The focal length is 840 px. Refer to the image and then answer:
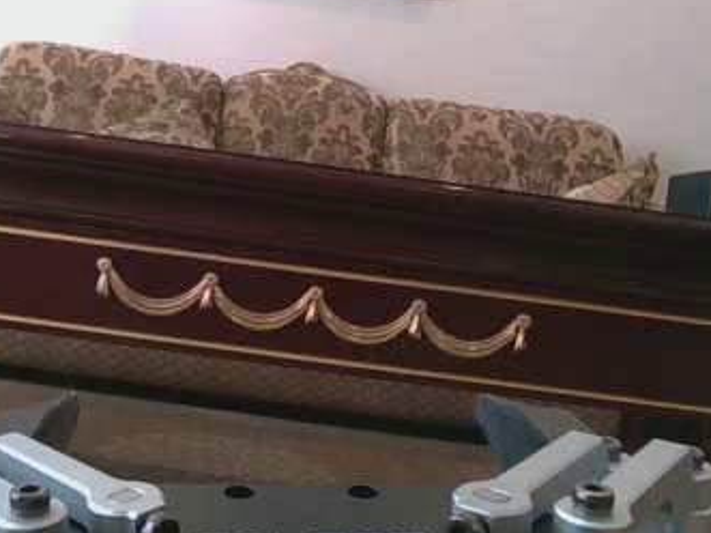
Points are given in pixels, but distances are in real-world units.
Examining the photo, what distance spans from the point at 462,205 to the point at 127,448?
0.972m

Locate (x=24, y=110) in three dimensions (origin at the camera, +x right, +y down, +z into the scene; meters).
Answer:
(-1.001, -0.473, 2.438)

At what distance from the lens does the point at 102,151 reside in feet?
2.639

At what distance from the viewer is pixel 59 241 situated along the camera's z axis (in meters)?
0.842

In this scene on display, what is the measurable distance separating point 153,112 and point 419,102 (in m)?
0.859

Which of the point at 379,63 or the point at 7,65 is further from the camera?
the point at 379,63

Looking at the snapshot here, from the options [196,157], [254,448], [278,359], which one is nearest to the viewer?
[196,157]

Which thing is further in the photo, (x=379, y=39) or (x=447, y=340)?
(x=379, y=39)

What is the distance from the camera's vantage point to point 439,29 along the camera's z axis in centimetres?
300.5

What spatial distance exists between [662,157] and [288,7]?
4.638ft

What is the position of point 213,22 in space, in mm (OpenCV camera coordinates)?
(-496, -861, 2896)

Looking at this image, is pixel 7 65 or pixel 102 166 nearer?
pixel 102 166

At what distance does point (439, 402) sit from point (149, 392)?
69.4 centimetres

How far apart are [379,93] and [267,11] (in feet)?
1.603

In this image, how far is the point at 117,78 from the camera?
2563mm

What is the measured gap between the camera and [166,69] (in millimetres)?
2603

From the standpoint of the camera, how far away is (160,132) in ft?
7.946

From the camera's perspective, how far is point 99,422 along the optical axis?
1.735m

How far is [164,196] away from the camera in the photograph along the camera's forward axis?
84.6cm

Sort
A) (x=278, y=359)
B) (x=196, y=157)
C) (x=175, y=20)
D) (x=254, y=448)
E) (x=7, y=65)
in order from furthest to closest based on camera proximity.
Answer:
(x=175, y=20) > (x=7, y=65) > (x=254, y=448) > (x=278, y=359) > (x=196, y=157)

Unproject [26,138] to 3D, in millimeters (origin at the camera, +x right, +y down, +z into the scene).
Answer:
(-323, -126, 792)

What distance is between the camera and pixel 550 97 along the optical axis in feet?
10.062

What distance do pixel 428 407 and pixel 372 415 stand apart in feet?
0.443
